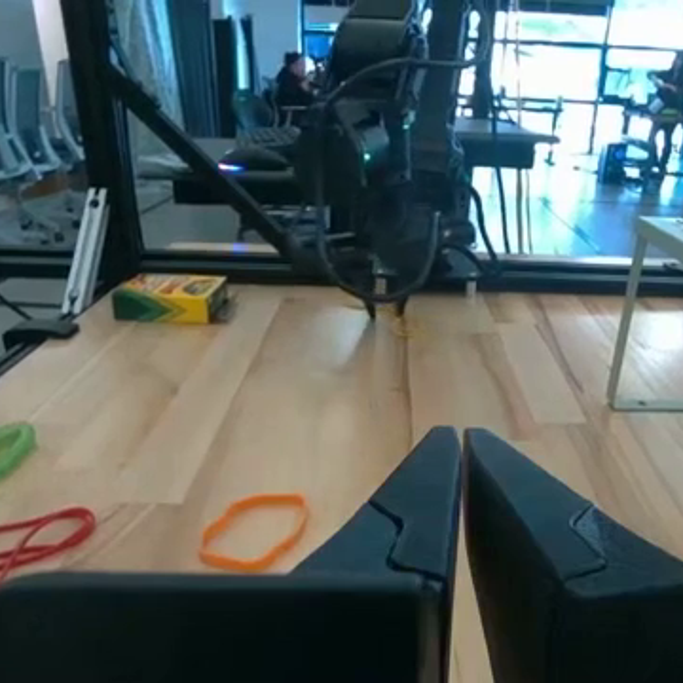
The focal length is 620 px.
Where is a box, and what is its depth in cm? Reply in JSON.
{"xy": [156, 296], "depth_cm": 61.2}
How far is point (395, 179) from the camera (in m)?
0.549
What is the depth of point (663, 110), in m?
3.631
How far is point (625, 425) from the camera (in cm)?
46.9
